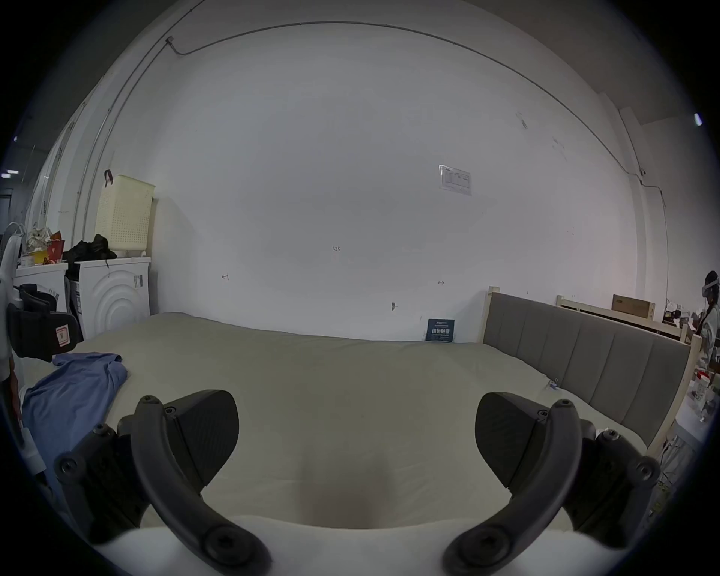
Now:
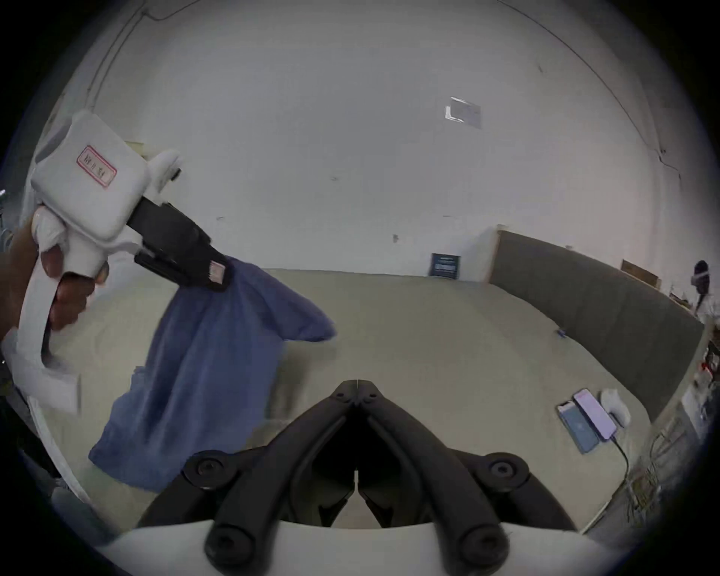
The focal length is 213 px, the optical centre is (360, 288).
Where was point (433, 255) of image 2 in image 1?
[430, 321]
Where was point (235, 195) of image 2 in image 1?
[241, 256]
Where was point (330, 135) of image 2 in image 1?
[334, 206]
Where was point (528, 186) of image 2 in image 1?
[516, 245]
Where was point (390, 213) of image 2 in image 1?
[388, 282]
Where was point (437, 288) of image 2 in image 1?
[430, 351]
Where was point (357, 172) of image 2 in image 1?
[358, 243]
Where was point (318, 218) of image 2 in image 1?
[320, 285]
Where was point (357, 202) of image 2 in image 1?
[357, 272]
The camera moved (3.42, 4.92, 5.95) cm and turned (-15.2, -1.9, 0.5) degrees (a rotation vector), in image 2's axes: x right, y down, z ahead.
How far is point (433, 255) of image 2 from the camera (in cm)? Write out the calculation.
In image 1: (430, 321)
Lens distortion: small
Without the rotation = (430, 321) rotated by (15.2, 1.9, -0.5) degrees = (438, 264)
Parallax in y = 264 - 255 = 9 px, too small to triangulate
Depth: about 112.8 cm
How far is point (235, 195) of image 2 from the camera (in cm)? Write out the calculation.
In image 1: (241, 256)
Lens distortion: too large to triangulate
Depth: about 95.1 cm
